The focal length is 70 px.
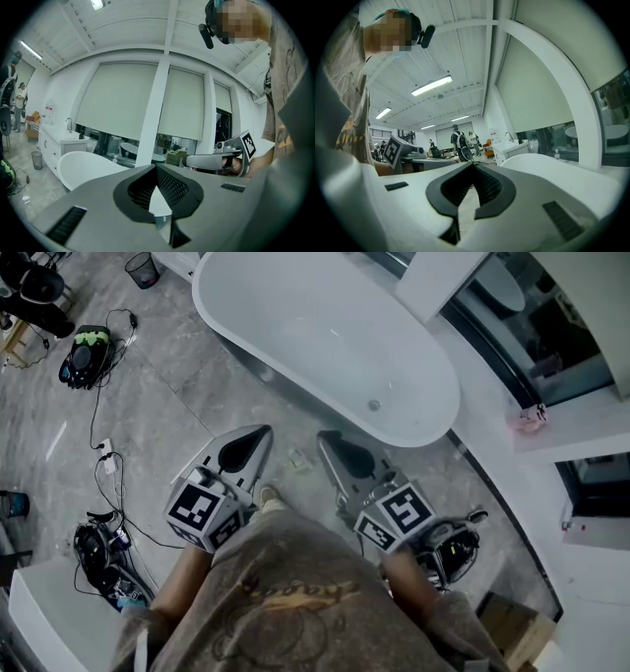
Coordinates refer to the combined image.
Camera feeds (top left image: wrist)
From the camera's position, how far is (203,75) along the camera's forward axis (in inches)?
51.13

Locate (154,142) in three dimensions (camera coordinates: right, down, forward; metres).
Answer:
(-0.048, 0.225, 0.971)

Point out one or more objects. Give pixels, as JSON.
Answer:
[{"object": "tap", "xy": [70, 129]}]

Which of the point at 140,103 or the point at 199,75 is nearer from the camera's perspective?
the point at 140,103

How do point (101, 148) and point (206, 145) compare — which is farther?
point (101, 148)

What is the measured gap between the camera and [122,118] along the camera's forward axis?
112.7 cm

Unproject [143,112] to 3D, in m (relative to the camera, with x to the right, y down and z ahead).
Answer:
(-0.236, -0.217, 1.151)

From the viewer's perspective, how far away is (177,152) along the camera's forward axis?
1.33 meters

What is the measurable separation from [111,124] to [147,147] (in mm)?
704

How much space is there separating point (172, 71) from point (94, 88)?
1.68 m

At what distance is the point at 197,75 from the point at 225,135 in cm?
147.7

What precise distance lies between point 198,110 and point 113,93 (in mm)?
1580

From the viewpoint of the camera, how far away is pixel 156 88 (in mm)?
1076

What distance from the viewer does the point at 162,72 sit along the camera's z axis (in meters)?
1.13

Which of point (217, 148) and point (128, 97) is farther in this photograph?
point (128, 97)

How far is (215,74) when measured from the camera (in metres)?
1.17

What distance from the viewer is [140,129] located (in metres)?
1.11

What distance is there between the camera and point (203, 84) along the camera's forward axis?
4.270 ft
